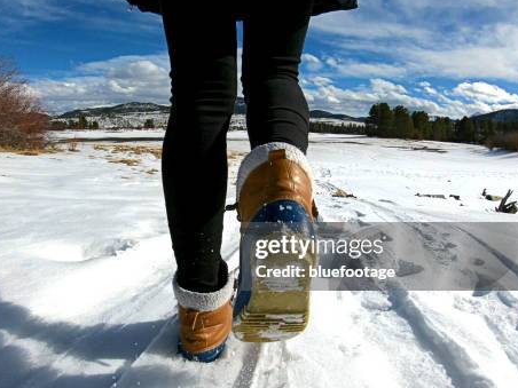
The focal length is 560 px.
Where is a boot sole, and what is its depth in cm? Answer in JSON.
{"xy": [274, 298], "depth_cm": 82.0}
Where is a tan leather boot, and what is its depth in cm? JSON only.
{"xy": [267, 222], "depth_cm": 81.8}
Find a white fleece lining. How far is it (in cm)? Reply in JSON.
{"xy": [264, 157], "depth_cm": 86.3}
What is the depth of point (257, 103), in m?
0.959
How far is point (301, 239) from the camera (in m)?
0.808
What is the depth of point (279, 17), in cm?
93.6
